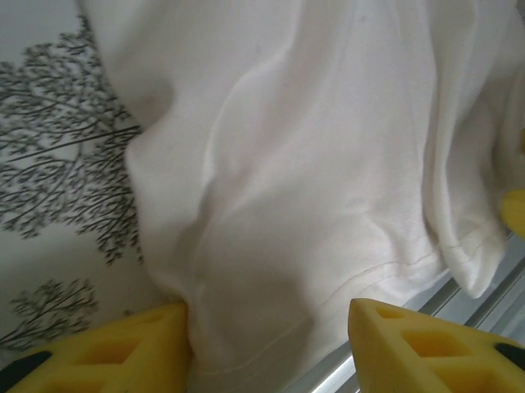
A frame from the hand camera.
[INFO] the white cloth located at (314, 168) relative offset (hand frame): Right 1.5 centimetres / up 3.4 centimetres / forward 3.1 centimetres
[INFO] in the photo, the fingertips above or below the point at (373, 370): Above
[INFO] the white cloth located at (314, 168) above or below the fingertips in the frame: Above
